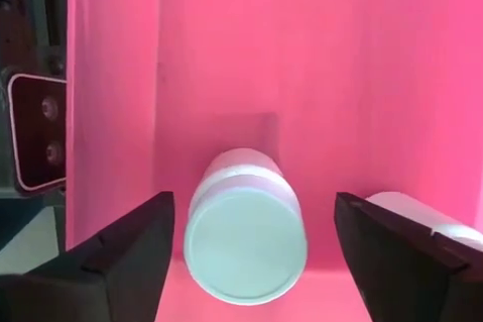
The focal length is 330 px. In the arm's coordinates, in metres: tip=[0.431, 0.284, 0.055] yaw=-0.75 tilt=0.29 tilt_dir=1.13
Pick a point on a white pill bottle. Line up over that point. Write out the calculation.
White pill bottle: at (245, 230)
Where the gripper would land: (258, 204)
Gap right in the picture: about -0.004 m
Gap up in the picture: about -0.006 m
Picture right, in the arm's axes = (cos(yaw), sin(yaw)) = (cos(-0.75), sin(-0.75)) = (0.732, -0.682)
Picture up, in the arm's axes = (-sin(yaw), cos(yaw)) = (0.682, 0.732)
Move = gap right * picture right + gap up * picture up = -0.004 * (0.732, -0.682) + (-0.006) * (0.682, 0.732) = (-0.007, -0.002) m
Goal = tip + move = (0.431, 0.284) + (-0.007, -0.002) = (0.424, 0.282) m
Length of the move = sqrt((-0.007)^2 + (-0.002)^2) = 0.007 m
Lined up before the move (within 0.02 m)? 0.007 < 0.02, so yes
